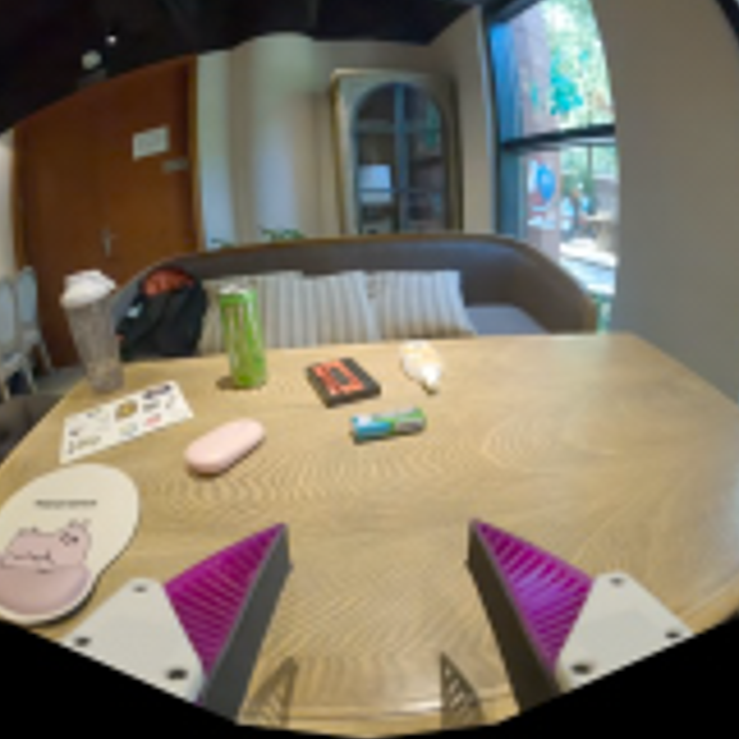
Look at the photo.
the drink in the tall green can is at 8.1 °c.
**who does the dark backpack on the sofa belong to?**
can't tell from the photo

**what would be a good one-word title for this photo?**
tabletop

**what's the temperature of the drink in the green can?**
the drink in the green can is at 8.1 °c.

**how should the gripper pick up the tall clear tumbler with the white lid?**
grip it gently around the middle and keep it upright in case there's liquid inside.

**Could you estimate how much farther the surface at 392,167 is from the camera than the surface at 424,369?**
The surface at 392,167 is more remote from the camera than the surface at 424,369 by 188.0 centimeters.

**Give the depth of the green bottle at pixel 245,337 relative to the camera.**
The depth of the green bottle at pixel 245,337 is 55.8 centimeters.

